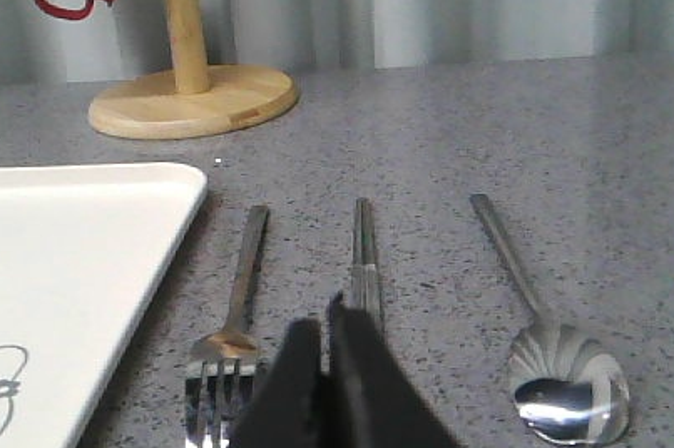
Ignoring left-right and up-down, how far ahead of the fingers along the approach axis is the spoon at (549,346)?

14.2 centimeters

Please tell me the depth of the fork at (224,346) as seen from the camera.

28.1 centimeters

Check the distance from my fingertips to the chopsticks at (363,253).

25.2 centimeters

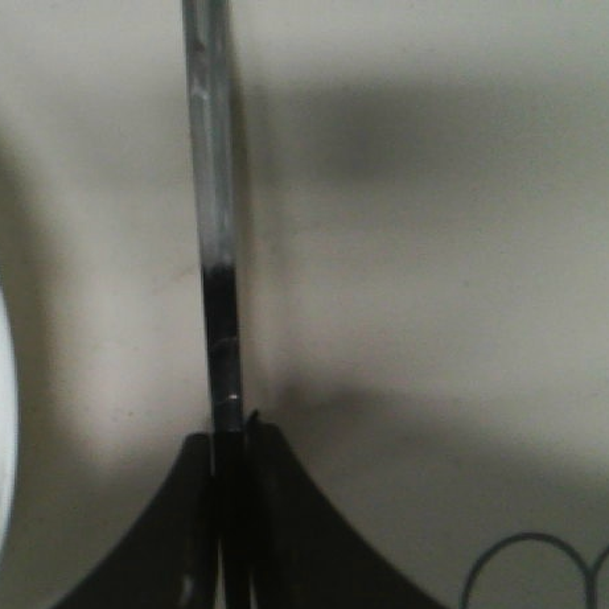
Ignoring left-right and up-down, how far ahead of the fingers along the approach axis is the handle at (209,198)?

3.2 centimeters

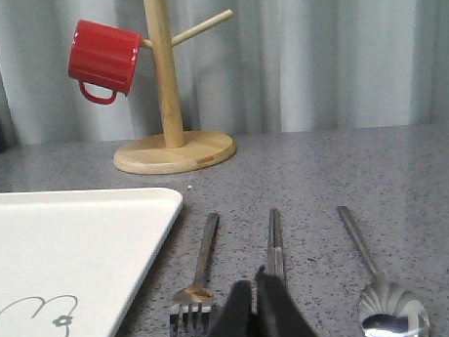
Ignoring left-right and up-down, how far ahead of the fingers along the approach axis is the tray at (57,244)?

24.7 centimeters

